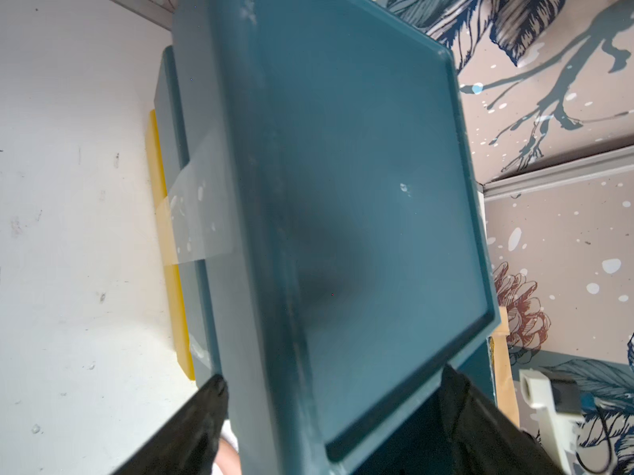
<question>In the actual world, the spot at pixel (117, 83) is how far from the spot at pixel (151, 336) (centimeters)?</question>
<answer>23.0 cm</answer>
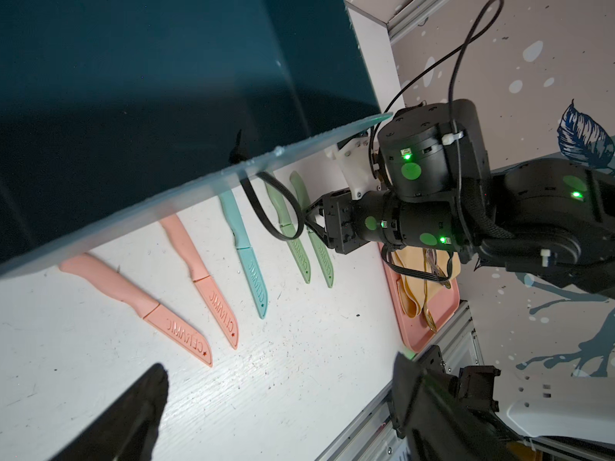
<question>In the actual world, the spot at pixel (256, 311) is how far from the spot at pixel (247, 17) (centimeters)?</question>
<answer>27.6 cm</answer>
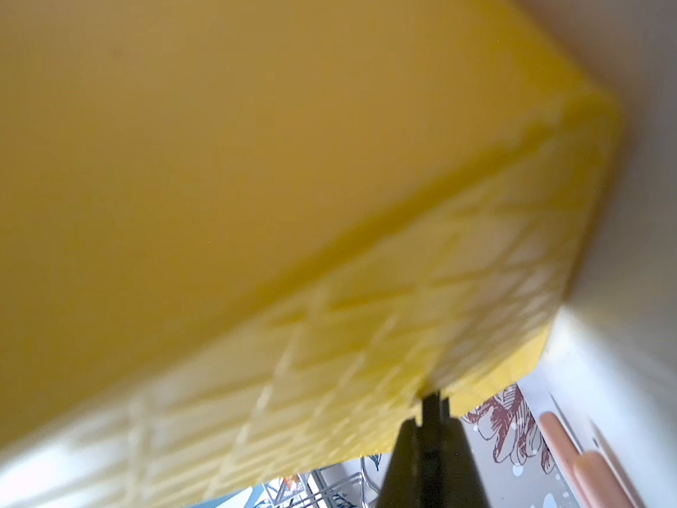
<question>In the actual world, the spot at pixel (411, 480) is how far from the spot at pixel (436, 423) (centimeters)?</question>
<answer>1.8 cm</answer>
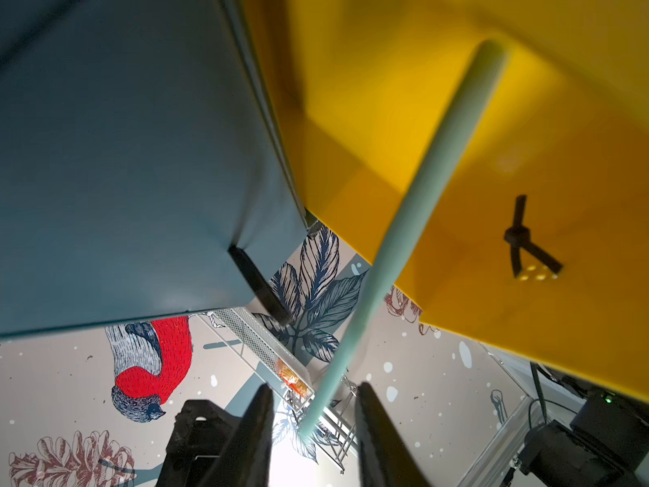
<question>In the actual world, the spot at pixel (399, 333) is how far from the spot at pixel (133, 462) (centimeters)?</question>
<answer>64.6 cm</answer>
